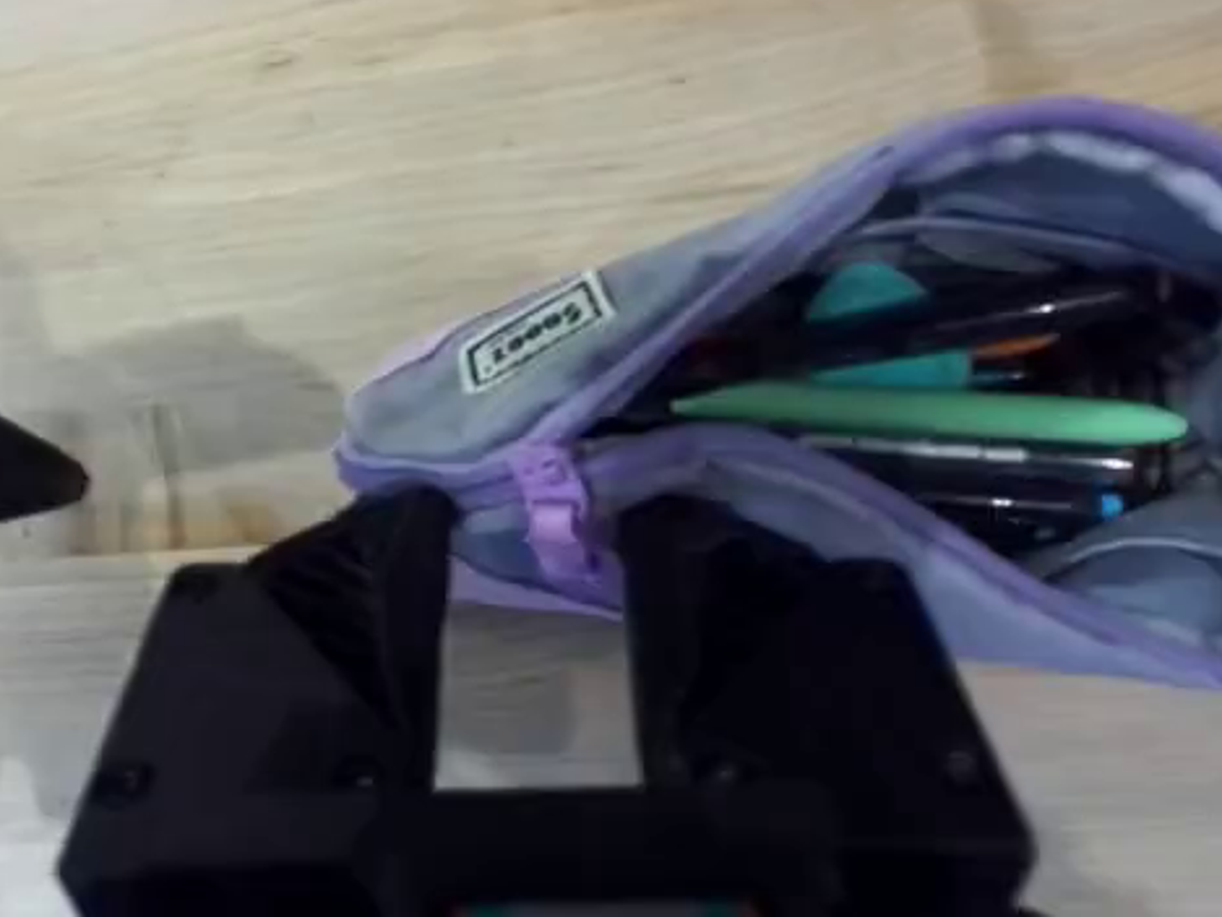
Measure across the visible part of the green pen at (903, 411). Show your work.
Actual span: about 11.2 cm
Opposite edges: (676, 402), (1183, 423)
Span in pixels = sqrt((1183 - 676)^2 + (423 - 402)^2) = 507 px
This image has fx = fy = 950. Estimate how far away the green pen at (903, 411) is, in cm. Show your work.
Distance = focal length * actual span / span in pixels = 950 * 11.2 / 507 = 21.0 cm
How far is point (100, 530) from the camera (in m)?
0.30
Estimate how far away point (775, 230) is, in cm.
19.1
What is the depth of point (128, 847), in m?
0.10
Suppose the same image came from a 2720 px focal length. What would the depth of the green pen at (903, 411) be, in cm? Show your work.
Distance = focal length * actual span / span in pixels = 2720 * 11.2 / 507 = 60.1 cm
